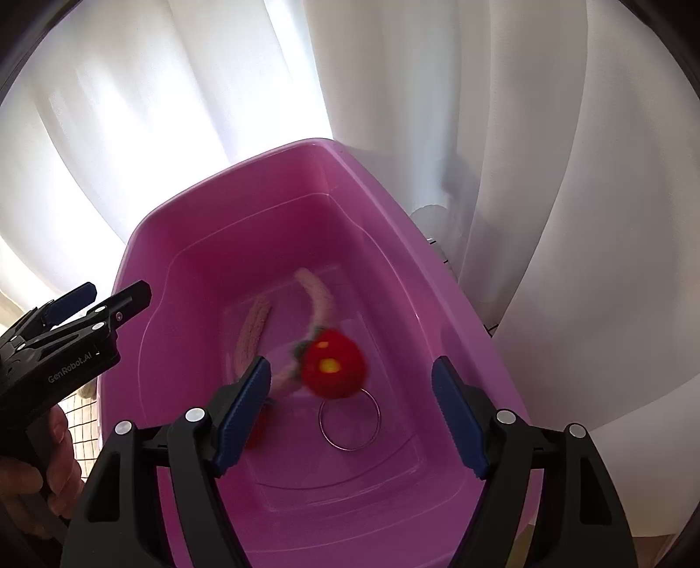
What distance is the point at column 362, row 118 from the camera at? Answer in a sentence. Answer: In this image, the depth of the point at column 362, row 118 is roughly 0.200 m.
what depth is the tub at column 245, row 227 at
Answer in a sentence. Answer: From the viewpoint of this photo, the tub at column 245, row 227 is 0.301 m away.
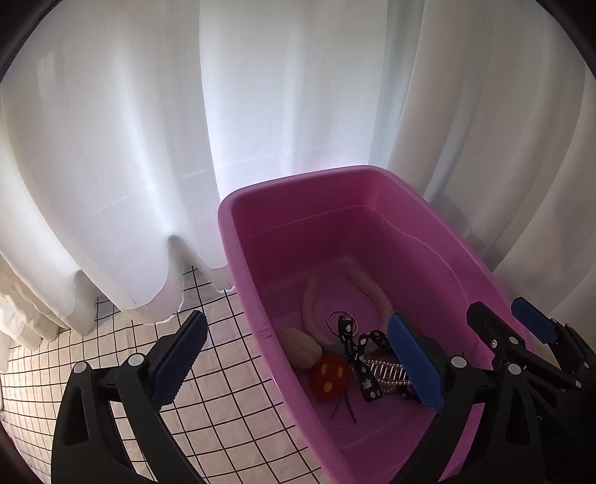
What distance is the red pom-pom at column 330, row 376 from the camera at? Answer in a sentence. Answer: In this image, the depth of the red pom-pom at column 330, row 376 is roughly 0.262 m.
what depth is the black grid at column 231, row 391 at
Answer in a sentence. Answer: From the viewpoint of this photo, the black grid at column 231, row 391 is 0.276 m away.
